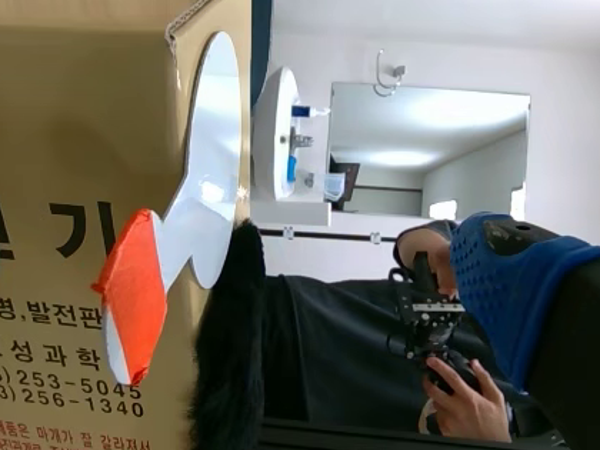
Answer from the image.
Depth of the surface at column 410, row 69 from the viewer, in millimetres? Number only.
2576
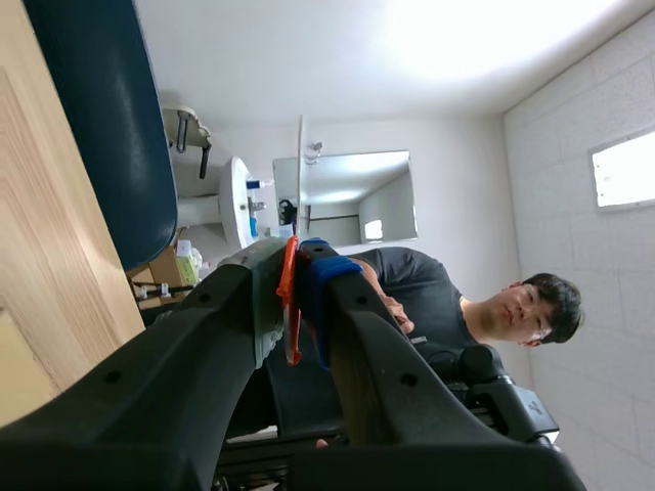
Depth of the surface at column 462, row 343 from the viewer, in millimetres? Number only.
1086
